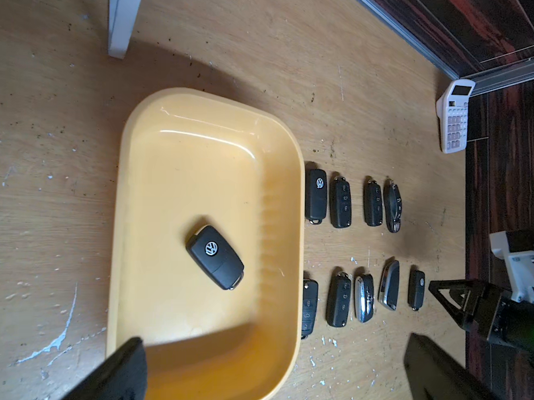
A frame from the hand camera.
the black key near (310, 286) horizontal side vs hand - right
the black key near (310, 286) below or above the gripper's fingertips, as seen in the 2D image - above
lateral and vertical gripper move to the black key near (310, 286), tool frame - 4.8 cm to the right, then 16.5 cm down
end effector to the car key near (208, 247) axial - 15.1 cm
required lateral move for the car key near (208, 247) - left
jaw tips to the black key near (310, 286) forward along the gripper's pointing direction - 19.9 cm
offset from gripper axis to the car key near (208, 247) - 6.2 cm to the left, then 7.2 cm down
